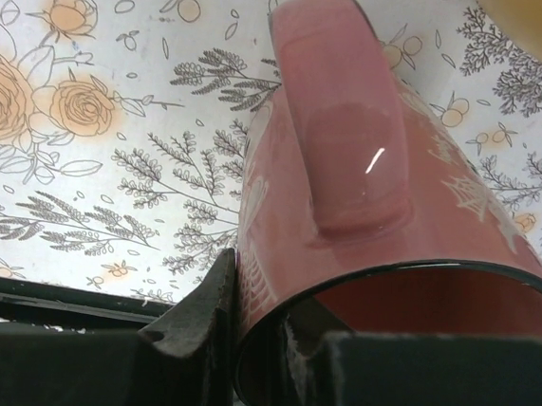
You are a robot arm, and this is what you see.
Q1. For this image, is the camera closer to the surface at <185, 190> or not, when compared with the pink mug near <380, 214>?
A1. Nope

